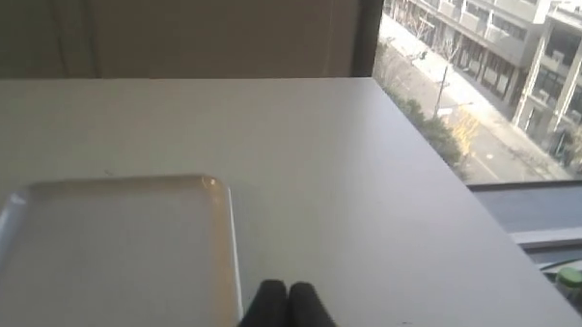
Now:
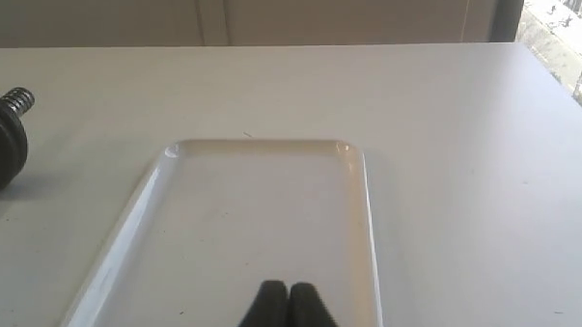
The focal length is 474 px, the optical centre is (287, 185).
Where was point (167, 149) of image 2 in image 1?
[14, 195]
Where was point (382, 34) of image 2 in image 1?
[254, 67]
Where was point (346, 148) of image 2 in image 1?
[212, 182]
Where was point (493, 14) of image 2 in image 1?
[353, 50]
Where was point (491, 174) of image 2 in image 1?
[348, 200]
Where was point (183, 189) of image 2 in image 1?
[33, 238]
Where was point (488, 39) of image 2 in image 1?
[350, 73]
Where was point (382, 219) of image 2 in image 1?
[247, 253]
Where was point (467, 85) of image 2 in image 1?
[329, 117]
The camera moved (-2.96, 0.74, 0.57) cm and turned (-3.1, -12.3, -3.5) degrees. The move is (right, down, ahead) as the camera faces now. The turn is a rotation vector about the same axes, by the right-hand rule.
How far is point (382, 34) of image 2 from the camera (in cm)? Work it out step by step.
In image 1: (254, 67)
Lens distortion: small
Without the rotation = (254, 67) rotated by (3.1, 12.3, 3.5) degrees = (365, 39)
Disparity in x = 365 - 382 = -17 px
Pixels from centre = 365 - 287 = 78 px
Depth = (focal length * move right - pixels from centre * move ahead) / disparity = (474 * (-2.96) - 78 * 0.57) / (-17) = (-1403.04 - 44.46) / (-17) = -1447.5 / (-17) = 85.1 cm
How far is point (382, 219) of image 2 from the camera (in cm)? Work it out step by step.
In image 1: (247, 253)
Lens distortion: small
Without the rotation = (247, 253) rotated by (3.1, 12.3, 3.5) degrees = (346, 228)
Disparity in x = 346 - 382 = -36 px
Pixels from centre = 346 - 287 = 59 px
Depth = (focal length * move right - pixels from centre * move ahead) / disparity = (474 * (-2.96) - 59 * 0.57) / (-36) = (-1403.04 - 33.63) / (-36) = -1436.67 / (-36) = 39.9 cm
